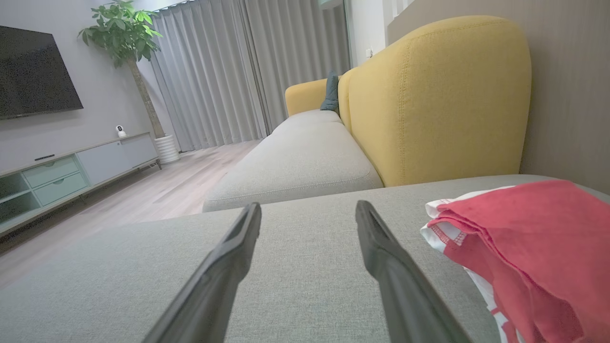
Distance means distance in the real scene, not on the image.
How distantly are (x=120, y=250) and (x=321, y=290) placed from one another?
397mm

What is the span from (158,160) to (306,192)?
3150 millimetres

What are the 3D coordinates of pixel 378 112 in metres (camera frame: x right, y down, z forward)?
(0.210, -0.225, 0.677)

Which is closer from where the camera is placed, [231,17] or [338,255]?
[338,255]

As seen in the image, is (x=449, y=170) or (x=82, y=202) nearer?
(x=449, y=170)

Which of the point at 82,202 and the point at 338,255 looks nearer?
the point at 338,255

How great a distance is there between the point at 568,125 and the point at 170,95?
14.663 ft

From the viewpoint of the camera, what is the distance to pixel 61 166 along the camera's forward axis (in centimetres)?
184.7

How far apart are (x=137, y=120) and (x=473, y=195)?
3.869 meters

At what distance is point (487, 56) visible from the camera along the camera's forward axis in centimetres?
46.3

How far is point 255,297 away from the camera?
0.256 meters

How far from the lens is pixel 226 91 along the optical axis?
3688mm

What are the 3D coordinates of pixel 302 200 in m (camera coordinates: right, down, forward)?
(-0.006, 0.021, 0.480)

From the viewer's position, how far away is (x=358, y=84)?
1089 mm

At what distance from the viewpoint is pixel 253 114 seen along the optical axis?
149.77 inches

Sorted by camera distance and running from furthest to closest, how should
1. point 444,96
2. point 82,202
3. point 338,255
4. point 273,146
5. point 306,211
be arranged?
point 82,202, point 273,146, point 444,96, point 306,211, point 338,255

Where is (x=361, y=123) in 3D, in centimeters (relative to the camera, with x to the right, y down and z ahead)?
(24.9, -30.0, 104.4)

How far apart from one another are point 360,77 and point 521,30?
0.611 m

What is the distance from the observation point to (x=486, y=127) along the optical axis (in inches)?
20.25

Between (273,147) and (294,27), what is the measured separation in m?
3.103

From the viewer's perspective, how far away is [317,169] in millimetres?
718

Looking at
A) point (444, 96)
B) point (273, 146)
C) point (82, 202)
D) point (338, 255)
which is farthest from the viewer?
point (82, 202)

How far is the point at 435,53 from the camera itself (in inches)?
18.76
